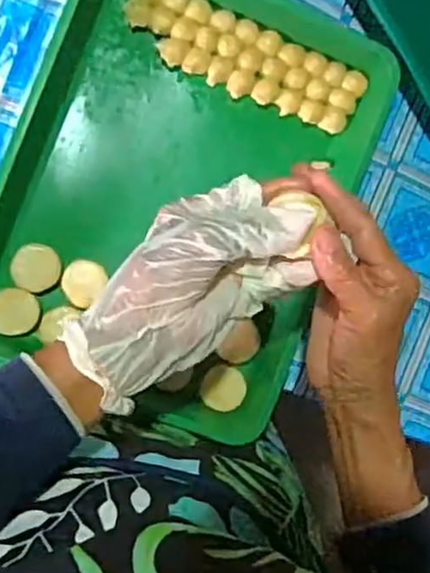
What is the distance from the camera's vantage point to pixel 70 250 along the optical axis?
554mm

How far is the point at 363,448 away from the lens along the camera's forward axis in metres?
0.40

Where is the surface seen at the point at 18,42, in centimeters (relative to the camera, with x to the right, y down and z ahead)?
(-17.0, -21.3, 56.6)

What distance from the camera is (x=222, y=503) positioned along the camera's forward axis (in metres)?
0.42

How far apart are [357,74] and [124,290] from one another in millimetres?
320

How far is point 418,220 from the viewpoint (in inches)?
23.35

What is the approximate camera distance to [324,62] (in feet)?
1.82

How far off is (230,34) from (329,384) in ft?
1.03

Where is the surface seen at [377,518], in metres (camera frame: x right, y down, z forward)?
(0.101, 0.143, 0.397)

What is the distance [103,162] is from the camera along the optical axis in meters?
0.55

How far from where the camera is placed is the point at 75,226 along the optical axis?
0.55 meters

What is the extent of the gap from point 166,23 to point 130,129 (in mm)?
92

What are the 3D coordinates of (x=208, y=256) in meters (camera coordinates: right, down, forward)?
(-0.003, -0.018, 0.369)

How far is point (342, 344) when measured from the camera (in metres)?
0.38

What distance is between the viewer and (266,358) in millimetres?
556

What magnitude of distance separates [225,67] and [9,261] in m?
0.24

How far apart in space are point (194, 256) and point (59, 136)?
236 millimetres
